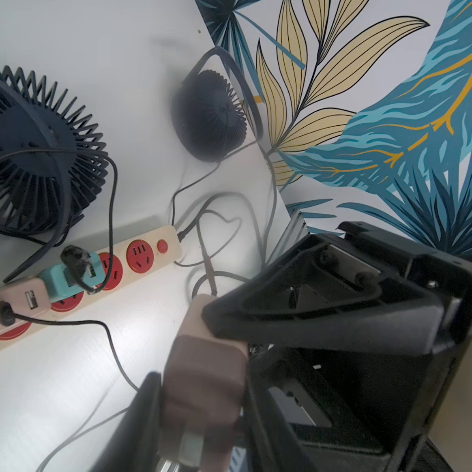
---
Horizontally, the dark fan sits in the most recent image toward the left.
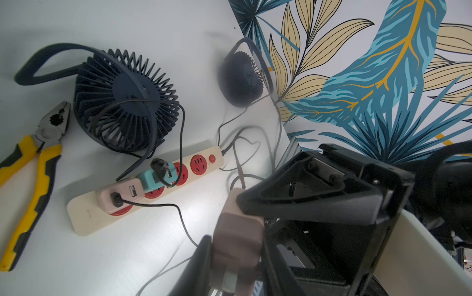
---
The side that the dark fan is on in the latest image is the left.
